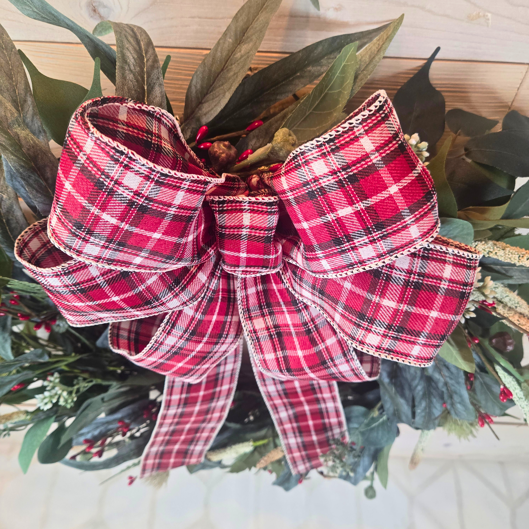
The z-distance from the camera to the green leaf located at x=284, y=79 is 0.309 m.
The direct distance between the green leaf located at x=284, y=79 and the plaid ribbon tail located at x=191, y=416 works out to 0.335 m.
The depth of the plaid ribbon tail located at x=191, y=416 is 0.442 m.
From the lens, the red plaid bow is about 0.296 m away.
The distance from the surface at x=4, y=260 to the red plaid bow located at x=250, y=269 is 0.199 m.
